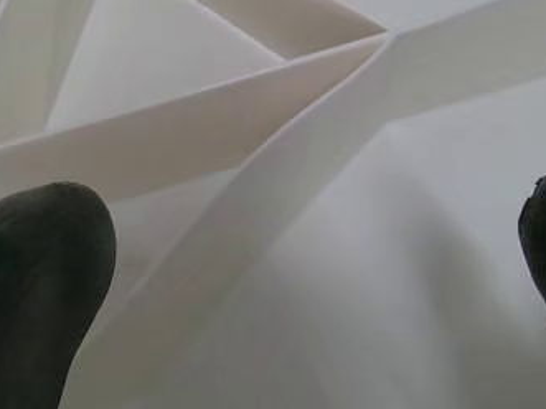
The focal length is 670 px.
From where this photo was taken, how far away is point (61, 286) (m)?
0.080 meters
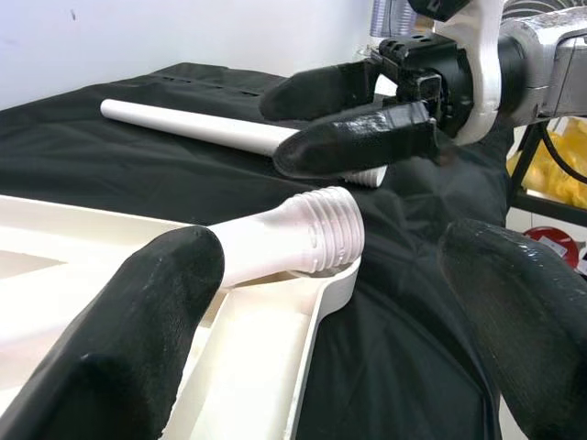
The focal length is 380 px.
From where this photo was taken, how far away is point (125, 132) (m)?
0.427 meters
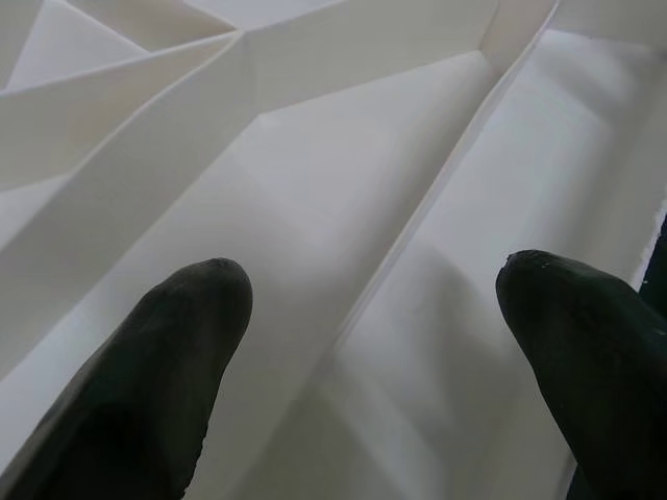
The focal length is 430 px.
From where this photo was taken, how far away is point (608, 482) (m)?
0.067 meters
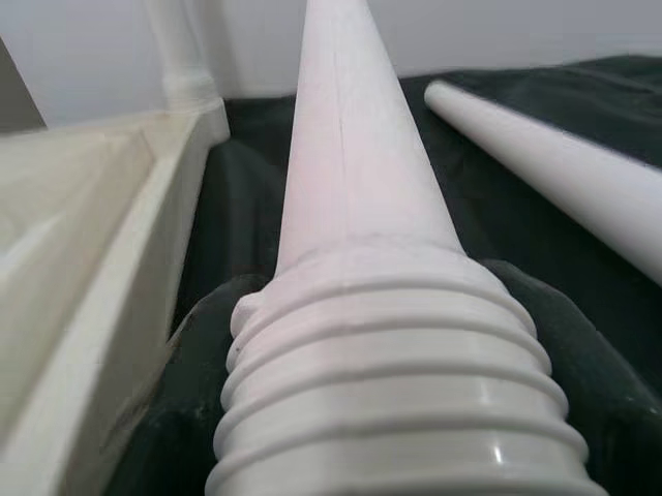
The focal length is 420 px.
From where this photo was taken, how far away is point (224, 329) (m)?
0.070 meters
